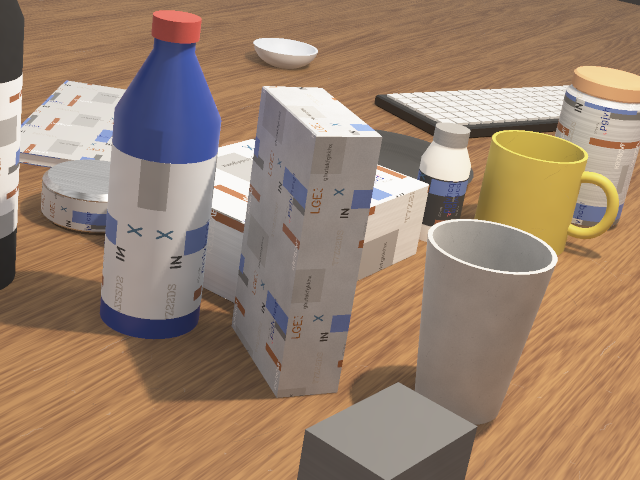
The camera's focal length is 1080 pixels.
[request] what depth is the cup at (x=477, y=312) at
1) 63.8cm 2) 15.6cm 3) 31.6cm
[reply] 1)
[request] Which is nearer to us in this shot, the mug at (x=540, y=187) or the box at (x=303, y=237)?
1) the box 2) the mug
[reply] 1)
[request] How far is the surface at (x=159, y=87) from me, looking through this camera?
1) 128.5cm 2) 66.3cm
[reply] 2)
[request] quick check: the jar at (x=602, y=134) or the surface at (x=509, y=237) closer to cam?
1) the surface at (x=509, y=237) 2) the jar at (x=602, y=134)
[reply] 1)
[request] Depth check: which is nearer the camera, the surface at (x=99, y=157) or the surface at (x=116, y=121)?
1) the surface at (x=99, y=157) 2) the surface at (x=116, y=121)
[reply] 2)
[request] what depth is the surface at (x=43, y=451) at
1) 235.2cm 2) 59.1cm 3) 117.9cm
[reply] 2)
